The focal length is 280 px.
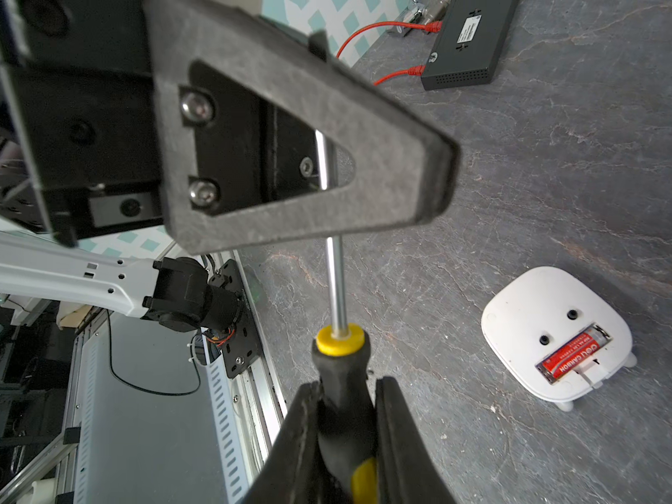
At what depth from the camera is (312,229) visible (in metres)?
0.07

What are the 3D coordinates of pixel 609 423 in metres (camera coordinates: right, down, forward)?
(0.220, 0.129, 0.222)

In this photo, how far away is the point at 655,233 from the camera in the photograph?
0.24m

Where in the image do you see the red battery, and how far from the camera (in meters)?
(573, 355), 0.220 meters

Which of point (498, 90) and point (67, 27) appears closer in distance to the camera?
point (67, 27)

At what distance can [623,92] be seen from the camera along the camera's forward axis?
0.29 metres

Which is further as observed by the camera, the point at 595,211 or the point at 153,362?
the point at 153,362

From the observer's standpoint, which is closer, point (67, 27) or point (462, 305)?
point (67, 27)

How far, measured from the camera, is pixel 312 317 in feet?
1.35

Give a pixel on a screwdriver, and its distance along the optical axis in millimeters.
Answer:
[339,340], 83 millimeters

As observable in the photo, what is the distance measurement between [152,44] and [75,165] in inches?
1.54

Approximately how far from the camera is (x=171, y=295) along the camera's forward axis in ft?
1.24

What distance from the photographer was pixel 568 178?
293mm

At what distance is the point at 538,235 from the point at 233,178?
0.32 meters

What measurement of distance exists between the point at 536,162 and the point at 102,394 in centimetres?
89.1

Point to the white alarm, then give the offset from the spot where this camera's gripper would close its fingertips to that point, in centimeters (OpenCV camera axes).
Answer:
(555, 336), offset (17.8, 1.7, 13.1)

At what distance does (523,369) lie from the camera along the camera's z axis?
0.23 metres

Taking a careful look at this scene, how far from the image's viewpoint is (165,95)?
0.08 m

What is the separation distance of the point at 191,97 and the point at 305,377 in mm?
363

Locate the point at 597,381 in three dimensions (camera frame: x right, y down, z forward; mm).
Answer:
(200, 92, 210)
